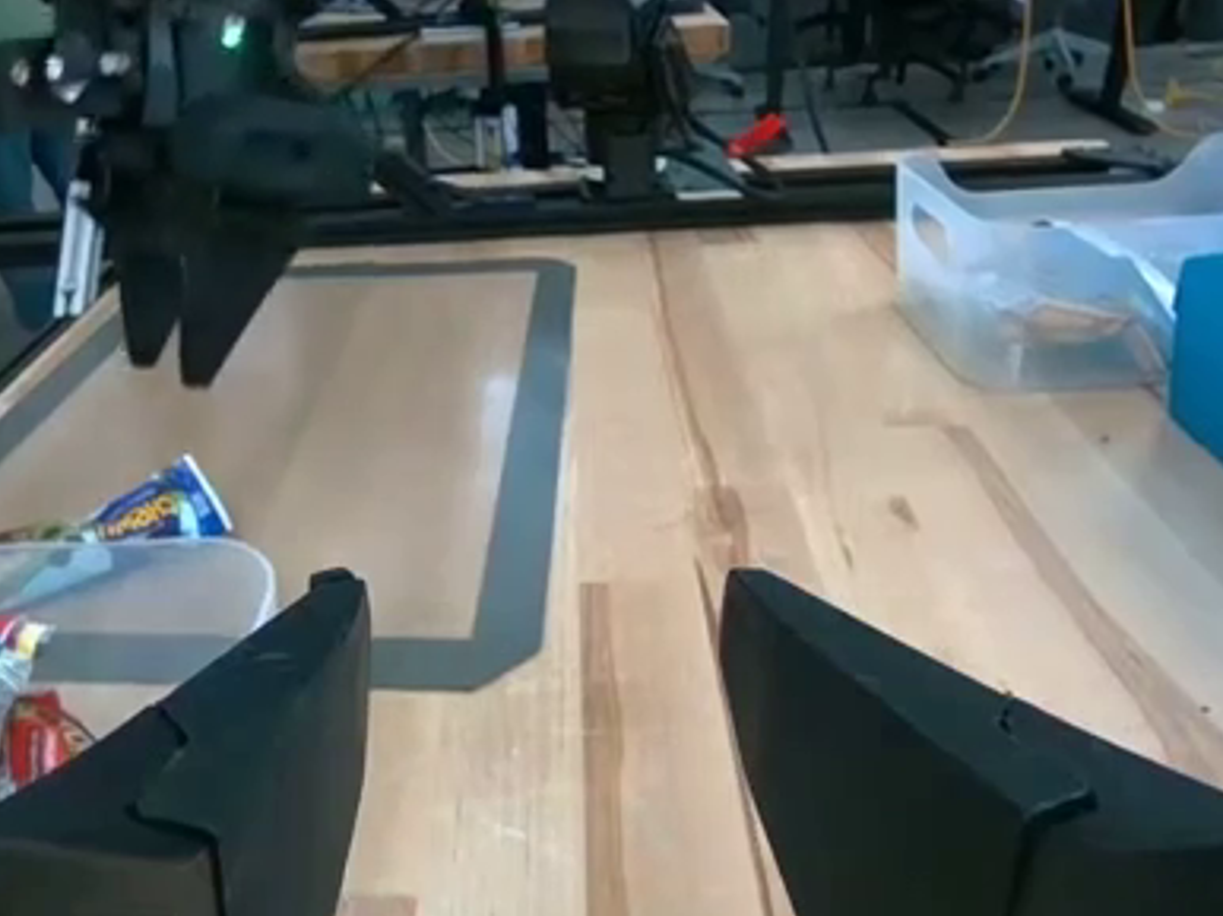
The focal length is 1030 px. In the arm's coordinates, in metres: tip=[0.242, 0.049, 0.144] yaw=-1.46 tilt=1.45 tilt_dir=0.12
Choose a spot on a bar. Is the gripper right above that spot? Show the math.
Bar: pixel (144, 505)
Going straight down, the gripper lands: below the image
Error right in the image: about -0.157 m
Error up in the image: about 0.266 m
Image right, in the arm's axes = (cos(yaw), sin(yaw)) = (cos(-1.46), sin(-1.46)) = (0.111, -0.994)
Image up, in the arm's axes = (-sin(yaw), cos(yaw)) = (0.994, 0.111)
Move = error right * image right + error up * image up = -0.157 * (0.111, -0.994) + 0.266 * (0.994, 0.111) = (0.247, 0.186) m
Goal = tip + move = (0.242, 0.049) + (0.247, 0.186) = (0.489, 0.235) m
Length of the move = sqrt(0.247^2 + 0.186^2) = 0.309 m
Lined up (within 0.02 m)? 0.309 >= 0.02, so no
